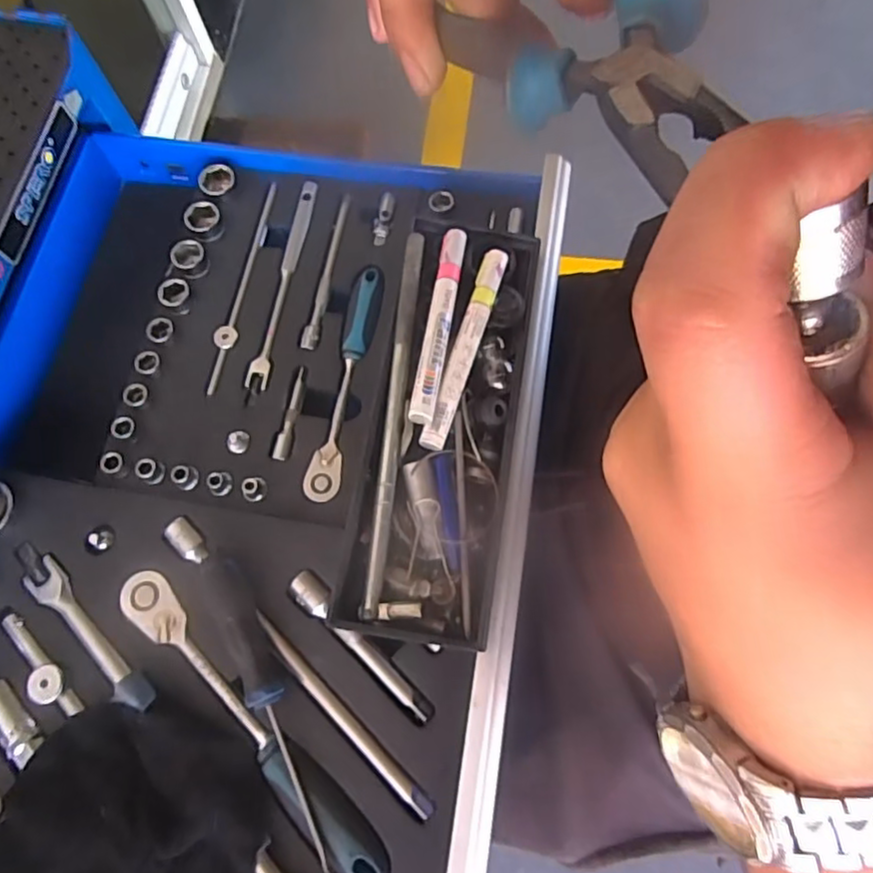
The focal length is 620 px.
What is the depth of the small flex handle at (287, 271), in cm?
49.9
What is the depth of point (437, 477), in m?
0.385
